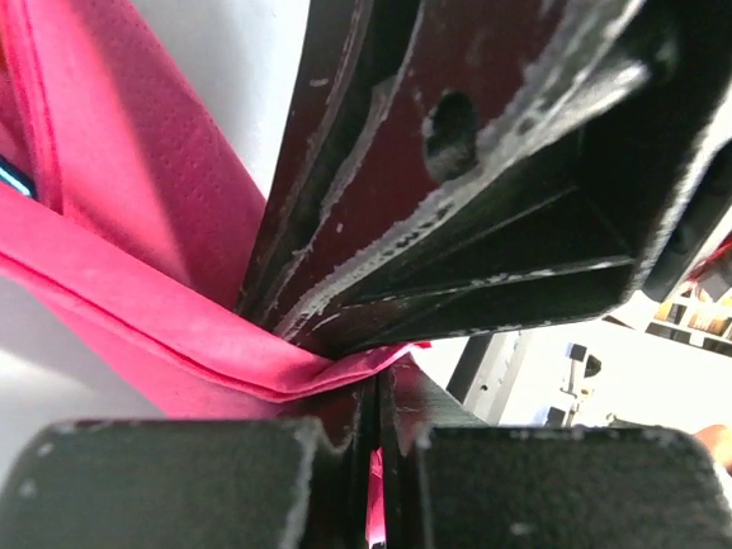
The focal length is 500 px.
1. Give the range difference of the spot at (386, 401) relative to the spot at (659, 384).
-387.5 centimeters
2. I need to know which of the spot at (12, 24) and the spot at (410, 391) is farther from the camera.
the spot at (410, 391)
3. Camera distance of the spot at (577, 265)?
8.0 centimeters
